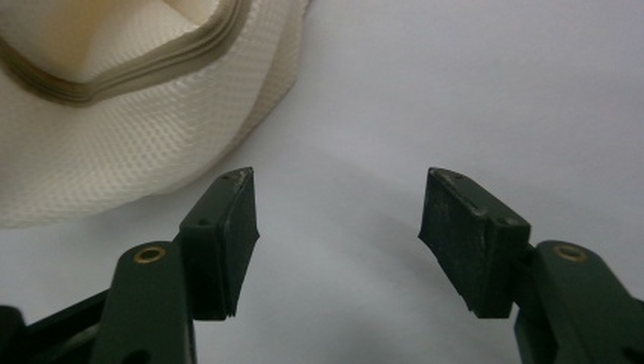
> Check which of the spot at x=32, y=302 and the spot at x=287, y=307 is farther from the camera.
the spot at x=32, y=302
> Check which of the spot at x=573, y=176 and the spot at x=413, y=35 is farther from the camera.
the spot at x=413, y=35
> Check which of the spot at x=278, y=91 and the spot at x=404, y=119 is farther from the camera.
the spot at x=278, y=91
